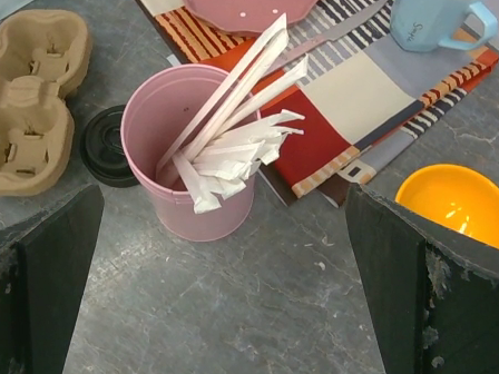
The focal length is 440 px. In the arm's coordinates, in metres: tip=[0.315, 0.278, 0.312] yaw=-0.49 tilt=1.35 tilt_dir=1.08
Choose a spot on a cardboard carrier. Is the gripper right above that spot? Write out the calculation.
Cardboard carrier: at (25, 107)
Spot straight below the gripper: (222, 302)
Offset right in the image ≈ -0.199 m
Offset up in the image ≈ 0.180 m
Image right, in the arm's axes = (cos(yaw), sin(yaw)) = (cos(-0.49), sin(-0.49)) = (0.882, -0.471)
Image up, in the arm's axes = (-sin(yaw), cos(yaw)) = (0.471, 0.882)
Move = offset right × image right + offset up × image up = -0.199 × (0.882, -0.471) + 0.180 × (0.471, 0.882) = (-0.091, 0.252) m
New position = tip + move = (0.315, 0.278) + (-0.091, 0.252) = (0.224, 0.530) m
Length of the move = √((-0.091)² + 0.252²) = 0.268 m
Lined up (within 0.02 m)? 0.268 ≥ 0.02, so no
